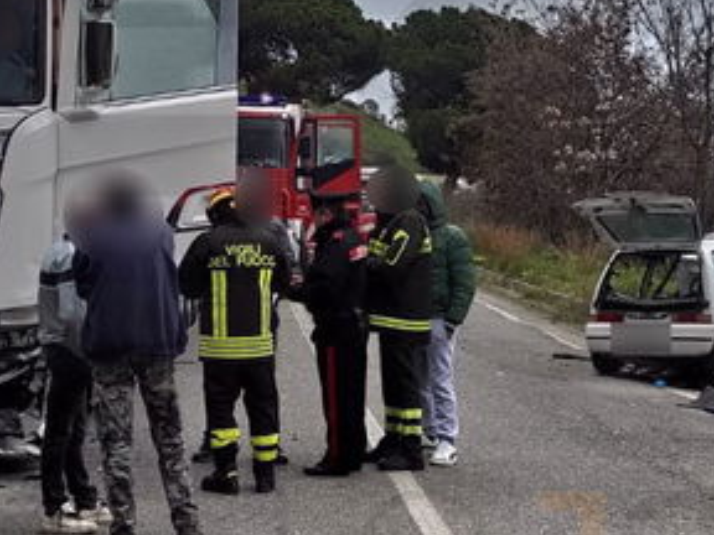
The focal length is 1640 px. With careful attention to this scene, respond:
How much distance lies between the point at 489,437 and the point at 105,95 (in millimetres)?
3922

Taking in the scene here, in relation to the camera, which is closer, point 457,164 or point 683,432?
point 683,432

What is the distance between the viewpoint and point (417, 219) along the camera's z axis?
34.8 ft

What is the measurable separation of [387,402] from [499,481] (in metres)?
0.90

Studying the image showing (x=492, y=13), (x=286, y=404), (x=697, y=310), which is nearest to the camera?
(x=286, y=404)

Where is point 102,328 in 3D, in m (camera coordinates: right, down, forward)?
(-1.20, 0.29, 7.91)

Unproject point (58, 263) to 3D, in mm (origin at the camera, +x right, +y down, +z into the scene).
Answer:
(-1491, -19, 8409)

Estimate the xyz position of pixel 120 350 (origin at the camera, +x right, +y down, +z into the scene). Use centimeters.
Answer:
(-112, 39, 792)

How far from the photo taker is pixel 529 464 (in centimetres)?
1100

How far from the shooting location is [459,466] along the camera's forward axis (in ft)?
35.3

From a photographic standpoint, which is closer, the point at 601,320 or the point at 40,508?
the point at 40,508

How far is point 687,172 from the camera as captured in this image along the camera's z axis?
29327 mm

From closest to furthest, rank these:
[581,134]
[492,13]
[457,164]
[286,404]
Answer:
[286,404] → [581,134] → [492,13] → [457,164]

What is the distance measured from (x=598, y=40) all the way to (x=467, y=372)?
61.0ft

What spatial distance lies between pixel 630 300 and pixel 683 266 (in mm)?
682

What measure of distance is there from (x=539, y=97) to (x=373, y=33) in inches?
794

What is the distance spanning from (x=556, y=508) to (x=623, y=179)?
82.2ft

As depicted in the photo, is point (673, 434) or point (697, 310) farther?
point (697, 310)

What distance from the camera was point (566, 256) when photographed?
3467 centimetres

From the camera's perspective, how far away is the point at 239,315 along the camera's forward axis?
29.8 feet

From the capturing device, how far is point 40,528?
338 inches

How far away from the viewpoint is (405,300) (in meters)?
10.5

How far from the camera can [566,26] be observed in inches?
1410
